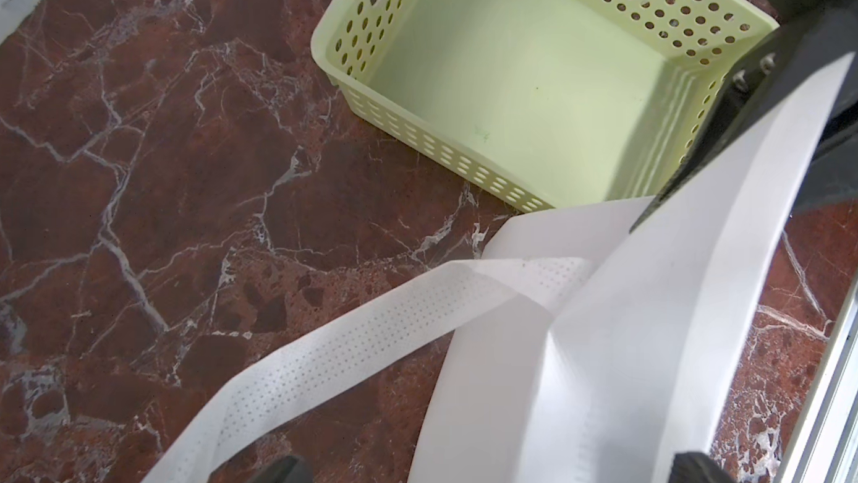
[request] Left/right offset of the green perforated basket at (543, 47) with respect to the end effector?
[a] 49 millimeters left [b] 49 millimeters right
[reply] b
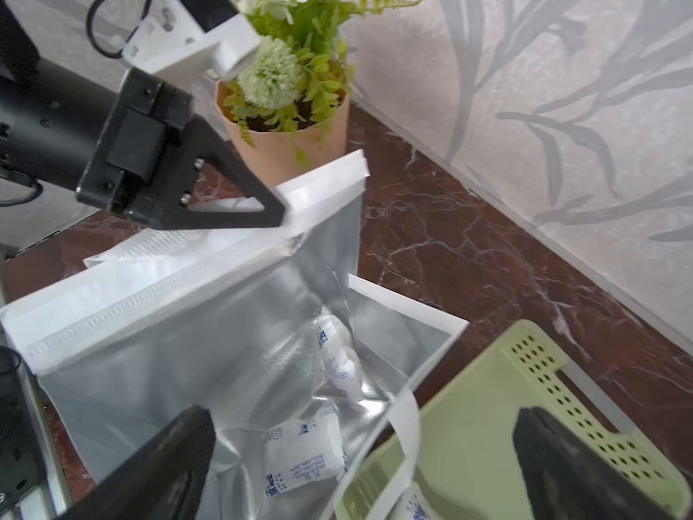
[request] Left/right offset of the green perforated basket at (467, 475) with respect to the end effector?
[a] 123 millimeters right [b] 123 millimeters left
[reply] a
